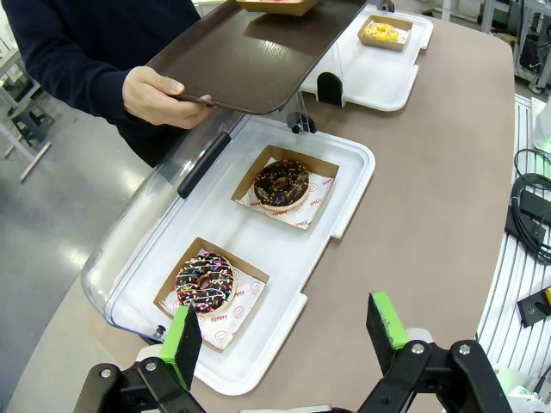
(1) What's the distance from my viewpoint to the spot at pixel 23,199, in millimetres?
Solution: That's 2155mm.
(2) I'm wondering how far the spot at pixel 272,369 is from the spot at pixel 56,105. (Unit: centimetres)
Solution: Best guess: 382.2cm.
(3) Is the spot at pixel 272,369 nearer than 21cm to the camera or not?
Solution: No.
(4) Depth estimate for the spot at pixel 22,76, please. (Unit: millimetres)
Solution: Approximately 3085mm.
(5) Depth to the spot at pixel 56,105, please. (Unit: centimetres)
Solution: Maybe 284.8cm.
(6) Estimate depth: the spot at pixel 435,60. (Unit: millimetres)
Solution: The depth is 649mm.
